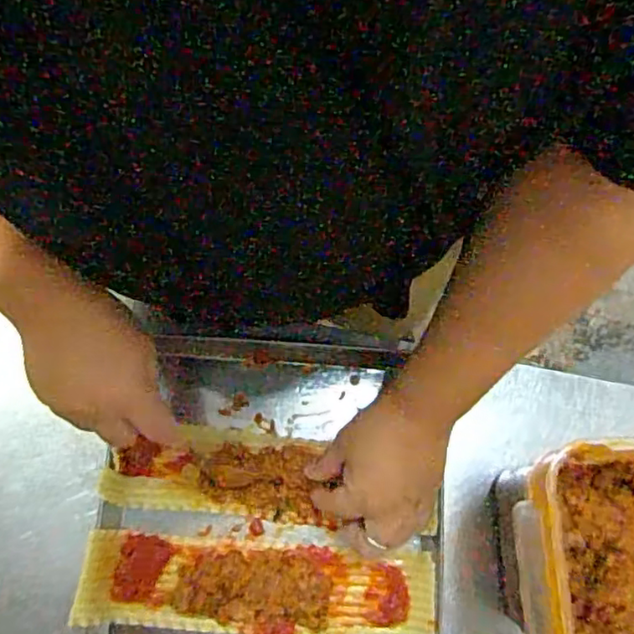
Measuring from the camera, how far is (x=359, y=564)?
0.546 m

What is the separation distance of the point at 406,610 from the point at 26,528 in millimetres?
352

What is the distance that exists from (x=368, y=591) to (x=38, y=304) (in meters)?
0.366

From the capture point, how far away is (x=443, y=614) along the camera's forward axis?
1.723ft

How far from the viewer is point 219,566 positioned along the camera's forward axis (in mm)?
532

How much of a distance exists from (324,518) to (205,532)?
10.8 centimetres

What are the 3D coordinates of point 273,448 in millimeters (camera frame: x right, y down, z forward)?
(-41, 123, 566)

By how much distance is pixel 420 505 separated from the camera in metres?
0.483

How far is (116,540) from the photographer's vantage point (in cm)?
53.4

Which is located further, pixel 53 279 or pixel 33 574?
pixel 33 574

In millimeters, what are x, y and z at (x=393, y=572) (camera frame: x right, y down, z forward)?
(67, 229, 543)

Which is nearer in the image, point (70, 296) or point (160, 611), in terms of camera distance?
point (70, 296)

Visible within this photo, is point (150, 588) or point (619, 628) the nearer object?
point (619, 628)

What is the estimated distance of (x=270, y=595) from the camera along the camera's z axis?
0.516m

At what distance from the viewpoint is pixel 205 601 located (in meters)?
0.517

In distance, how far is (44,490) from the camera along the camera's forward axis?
1.846ft

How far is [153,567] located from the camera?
1.755 ft

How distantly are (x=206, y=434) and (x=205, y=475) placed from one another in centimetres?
3.8

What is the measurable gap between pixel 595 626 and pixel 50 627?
44.4 centimetres

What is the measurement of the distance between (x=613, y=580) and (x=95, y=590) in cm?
41.2

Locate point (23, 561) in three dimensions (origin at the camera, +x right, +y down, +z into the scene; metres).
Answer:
(-0.267, 0.223, 0.551)
